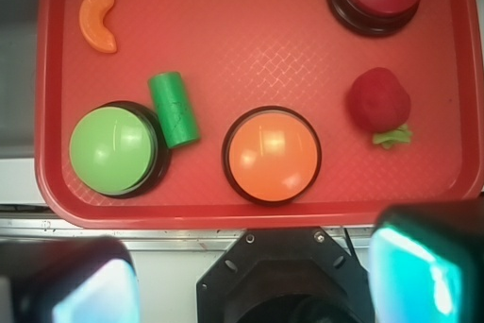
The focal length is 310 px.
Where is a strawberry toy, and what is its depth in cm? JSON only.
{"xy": [379, 99], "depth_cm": 26.4}
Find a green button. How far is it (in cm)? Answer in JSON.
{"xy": [113, 149], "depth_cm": 24.7}
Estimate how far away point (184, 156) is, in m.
0.291
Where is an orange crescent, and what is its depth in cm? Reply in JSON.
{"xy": [99, 20], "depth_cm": 28.8}
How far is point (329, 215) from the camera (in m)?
0.274
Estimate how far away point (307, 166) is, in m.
0.259
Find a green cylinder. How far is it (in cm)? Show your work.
Position in the image: (175, 109)
Edge pixels: (162, 74), (185, 144)
Apparent span = √((185 − 162)² + (144 − 74)²) = 74 px
True span ≈ 6.5 cm
Depth = focal length × true span / apparent span = 310 × 6.5 / 74 = 27.2 cm
